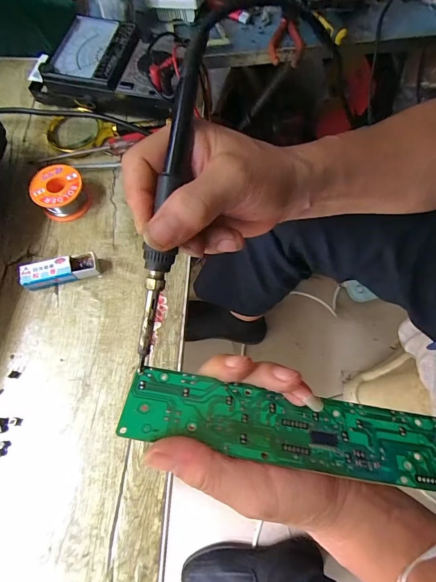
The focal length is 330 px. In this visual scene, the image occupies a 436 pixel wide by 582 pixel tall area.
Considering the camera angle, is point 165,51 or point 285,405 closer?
point 285,405

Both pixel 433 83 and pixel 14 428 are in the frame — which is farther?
pixel 433 83

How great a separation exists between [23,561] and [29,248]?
0.280 m

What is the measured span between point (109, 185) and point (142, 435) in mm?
295

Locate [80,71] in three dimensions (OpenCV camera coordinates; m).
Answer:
(-0.164, -0.261, 0.393)

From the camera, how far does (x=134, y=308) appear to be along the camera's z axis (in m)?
0.327

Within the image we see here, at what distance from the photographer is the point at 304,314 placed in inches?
32.27

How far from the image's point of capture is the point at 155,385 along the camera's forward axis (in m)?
0.210

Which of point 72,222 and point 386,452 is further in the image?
point 72,222

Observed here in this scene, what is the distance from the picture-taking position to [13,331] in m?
0.322

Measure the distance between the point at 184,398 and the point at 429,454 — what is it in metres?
0.153

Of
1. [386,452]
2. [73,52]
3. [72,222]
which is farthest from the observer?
[73,52]

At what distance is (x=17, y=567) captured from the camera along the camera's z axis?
10.13 inches

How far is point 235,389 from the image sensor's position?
21.5 centimetres

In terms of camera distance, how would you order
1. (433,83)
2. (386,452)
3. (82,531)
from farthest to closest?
(433,83) → (82,531) → (386,452)

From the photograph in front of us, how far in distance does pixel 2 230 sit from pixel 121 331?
0.593 ft

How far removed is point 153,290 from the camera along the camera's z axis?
204 mm

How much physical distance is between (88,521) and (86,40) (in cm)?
52.6

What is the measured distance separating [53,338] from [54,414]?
7.0 cm

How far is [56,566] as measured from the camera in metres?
0.256

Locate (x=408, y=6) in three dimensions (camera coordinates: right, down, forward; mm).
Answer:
(313, -465, 539)

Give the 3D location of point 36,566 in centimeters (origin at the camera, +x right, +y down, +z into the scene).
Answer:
(-14.2, 21.5, 25.7)

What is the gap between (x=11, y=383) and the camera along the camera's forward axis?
30.4 cm
